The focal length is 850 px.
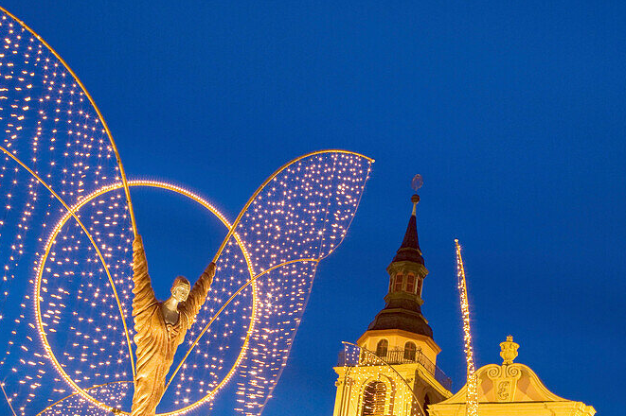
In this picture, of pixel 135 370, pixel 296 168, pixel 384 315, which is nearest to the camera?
pixel 135 370

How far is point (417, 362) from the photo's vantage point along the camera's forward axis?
36.2 metres

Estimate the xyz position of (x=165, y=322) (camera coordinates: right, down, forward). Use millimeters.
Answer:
(-1920, 1496, 10987)

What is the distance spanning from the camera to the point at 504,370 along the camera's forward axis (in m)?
32.7

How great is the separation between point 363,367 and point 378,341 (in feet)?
8.06

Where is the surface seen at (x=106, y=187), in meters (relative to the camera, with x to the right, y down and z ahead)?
(-2.77, -0.27, 11.44)

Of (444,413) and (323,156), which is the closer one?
(323,156)

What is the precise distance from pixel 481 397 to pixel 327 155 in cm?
2221

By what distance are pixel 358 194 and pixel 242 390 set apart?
11.3 feet

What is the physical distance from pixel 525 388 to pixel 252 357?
2219cm

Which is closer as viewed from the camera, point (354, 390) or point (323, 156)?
point (323, 156)

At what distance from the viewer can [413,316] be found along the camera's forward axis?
38644 mm

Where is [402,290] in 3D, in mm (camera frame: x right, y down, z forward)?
(4255, 3929, 40199)

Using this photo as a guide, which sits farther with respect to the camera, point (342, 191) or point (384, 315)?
point (384, 315)

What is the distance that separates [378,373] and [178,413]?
78.1 feet

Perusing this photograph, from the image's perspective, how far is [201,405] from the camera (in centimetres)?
1237

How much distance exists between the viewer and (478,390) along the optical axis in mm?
32999

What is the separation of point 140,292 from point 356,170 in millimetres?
3887

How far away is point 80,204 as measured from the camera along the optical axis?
37.2 feet

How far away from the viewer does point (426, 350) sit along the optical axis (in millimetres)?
38160

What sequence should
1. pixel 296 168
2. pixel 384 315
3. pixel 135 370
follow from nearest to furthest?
pixel 135 370 → pixel 296 168 → pixel 384 315

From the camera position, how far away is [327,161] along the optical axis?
12.9 metres

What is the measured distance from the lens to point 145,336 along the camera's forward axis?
1094 centimetres
